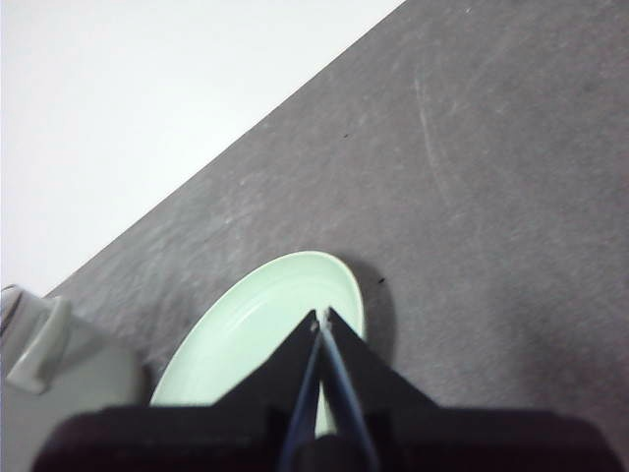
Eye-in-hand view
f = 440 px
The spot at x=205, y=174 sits 788 millimetres from the camera.
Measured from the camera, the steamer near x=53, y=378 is 311 millimetres away.
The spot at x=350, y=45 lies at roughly 722 millimetres from the camera.
